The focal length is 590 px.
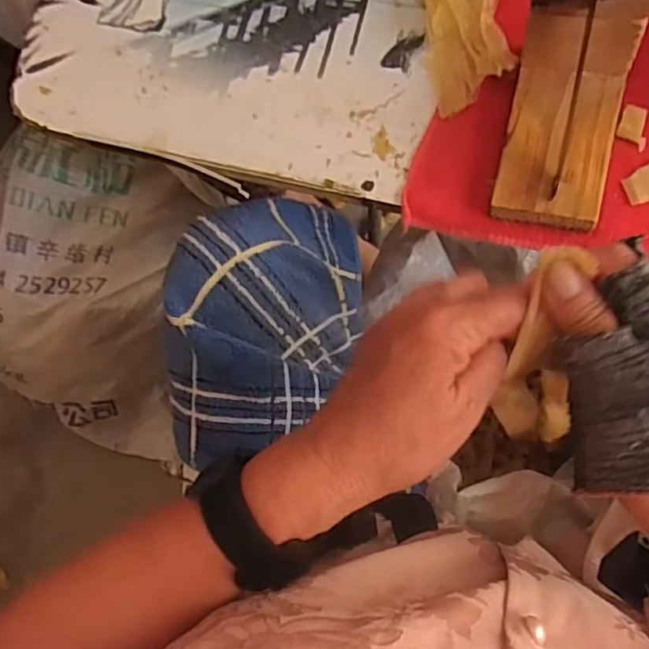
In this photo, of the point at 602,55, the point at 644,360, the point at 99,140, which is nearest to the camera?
the point at 644,360

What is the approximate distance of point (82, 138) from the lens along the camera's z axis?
45.2cm

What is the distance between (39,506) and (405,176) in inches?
31.94

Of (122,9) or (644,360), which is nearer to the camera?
(644,360)

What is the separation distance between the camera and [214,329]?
41.1 cm

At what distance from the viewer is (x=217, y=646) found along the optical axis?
0.653ft

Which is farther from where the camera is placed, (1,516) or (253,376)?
(1,516)

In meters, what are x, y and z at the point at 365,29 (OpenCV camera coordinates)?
(0.031, -0.186, 0.420)

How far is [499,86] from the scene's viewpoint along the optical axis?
0.372 m

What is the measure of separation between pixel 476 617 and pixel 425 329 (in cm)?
11.9

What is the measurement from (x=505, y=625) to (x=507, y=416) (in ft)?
0.315

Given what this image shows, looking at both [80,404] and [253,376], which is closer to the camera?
[253,376]

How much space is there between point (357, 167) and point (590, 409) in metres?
0.223

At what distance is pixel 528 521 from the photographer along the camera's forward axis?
0.459m

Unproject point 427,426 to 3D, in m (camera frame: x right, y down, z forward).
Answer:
(0.045, 0.044, 0.245)

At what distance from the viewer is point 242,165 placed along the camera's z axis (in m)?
0.413

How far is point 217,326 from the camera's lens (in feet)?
1.357

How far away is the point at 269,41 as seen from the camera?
1.432 ft

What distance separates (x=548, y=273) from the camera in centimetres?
25.3

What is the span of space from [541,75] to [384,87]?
0.099 meters

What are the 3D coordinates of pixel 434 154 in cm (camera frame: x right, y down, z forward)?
(7.0, -10.0, 37.8)

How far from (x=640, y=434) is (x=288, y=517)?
15.1 centimetres

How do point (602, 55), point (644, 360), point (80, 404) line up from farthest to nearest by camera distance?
point (80, 404) → point (602, 55) → point (644, 360)
